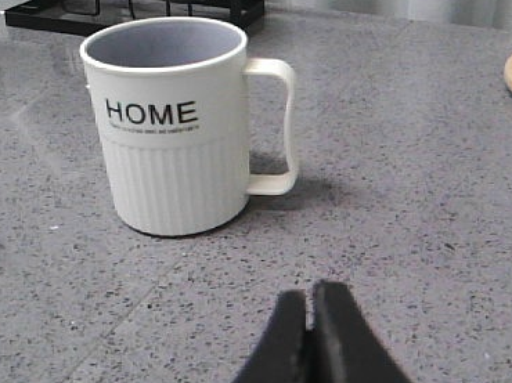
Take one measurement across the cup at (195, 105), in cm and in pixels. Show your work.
True size ≈ 11.7 cm
Edge pixels: (176, 16), (222, 224)
Size in the image = √((222 − 176)² + (224 − 16)²) = 213 px
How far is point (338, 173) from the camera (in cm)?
42.0
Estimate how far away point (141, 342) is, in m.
0.29
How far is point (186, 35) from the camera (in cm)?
37.8
